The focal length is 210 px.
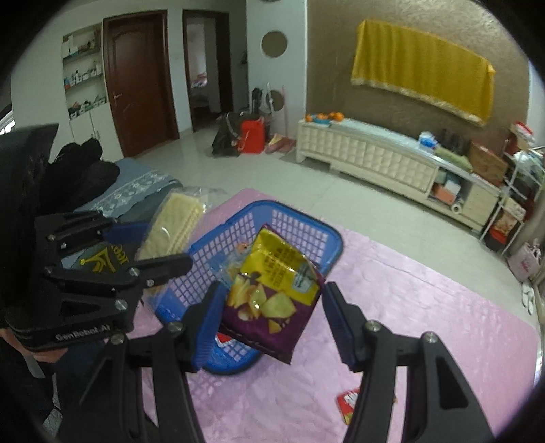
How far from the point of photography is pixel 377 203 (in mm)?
1320

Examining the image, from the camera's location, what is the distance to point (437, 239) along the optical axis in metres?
1.054

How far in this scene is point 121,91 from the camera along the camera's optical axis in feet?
5.017

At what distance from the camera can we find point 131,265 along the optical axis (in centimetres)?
10.3

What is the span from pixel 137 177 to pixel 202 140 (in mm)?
1877

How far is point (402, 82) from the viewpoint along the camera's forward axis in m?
1.033

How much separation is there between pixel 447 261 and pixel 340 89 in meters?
1.567

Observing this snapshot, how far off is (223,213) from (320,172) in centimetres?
126.0

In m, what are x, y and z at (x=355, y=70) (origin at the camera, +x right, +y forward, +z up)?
(0.626, 1.165, 1.239)

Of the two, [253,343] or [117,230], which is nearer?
[253,343]

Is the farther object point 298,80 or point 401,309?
point 298,80

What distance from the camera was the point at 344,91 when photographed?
1.427 m

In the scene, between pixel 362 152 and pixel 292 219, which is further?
pixel 362 152

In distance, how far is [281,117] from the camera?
1.886 meters

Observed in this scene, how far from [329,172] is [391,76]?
986 mm

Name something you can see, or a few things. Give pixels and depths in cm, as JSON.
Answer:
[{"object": "pink tablecloth", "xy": [425, 306], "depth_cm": 31.9}]

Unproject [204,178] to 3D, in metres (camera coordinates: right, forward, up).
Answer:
(-0.567, 1.607, 0.430)

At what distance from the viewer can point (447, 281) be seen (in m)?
0.353
